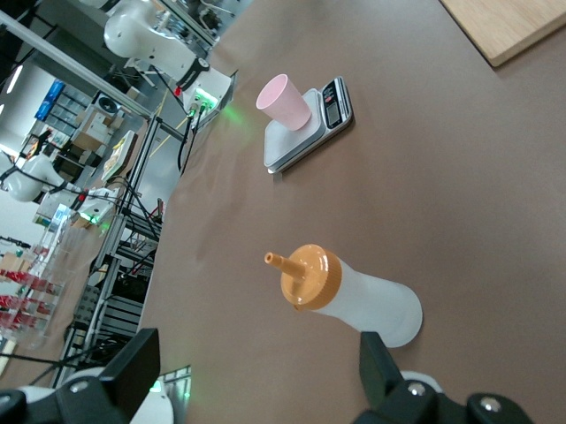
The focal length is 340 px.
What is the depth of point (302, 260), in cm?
27.8
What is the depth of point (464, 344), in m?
0.321
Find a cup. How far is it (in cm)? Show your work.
Position in the image: (285, 101)
Edges: (265, 85), (304, 123)
Span in the image = √((304 - 265)² + (123 - 85)²) = 54 px
Actual span ≈ 10.2 cm
Depth = focal length · actual span / span in the image = 340 · 10.2 / 54 = 64.2 cm
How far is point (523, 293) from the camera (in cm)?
30.7
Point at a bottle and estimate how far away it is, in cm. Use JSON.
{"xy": [354, 291], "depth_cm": 28.6}
